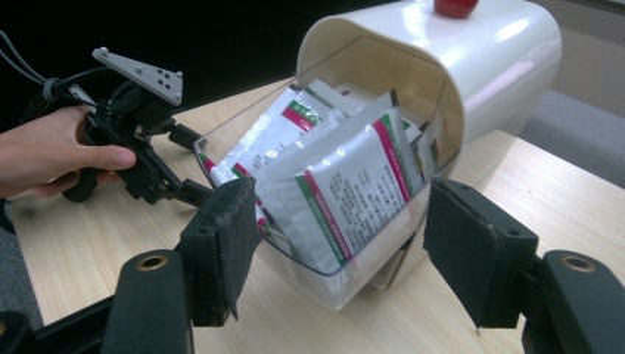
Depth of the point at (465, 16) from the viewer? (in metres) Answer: 0.191 m.
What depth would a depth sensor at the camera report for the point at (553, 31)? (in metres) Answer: 0.222 m.
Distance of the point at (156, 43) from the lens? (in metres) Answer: 0.680 m.
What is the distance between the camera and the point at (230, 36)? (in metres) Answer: 0.795 m.
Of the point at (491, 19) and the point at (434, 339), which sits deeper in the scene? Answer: The point at (434, 339).
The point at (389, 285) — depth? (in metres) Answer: 0.258 m.
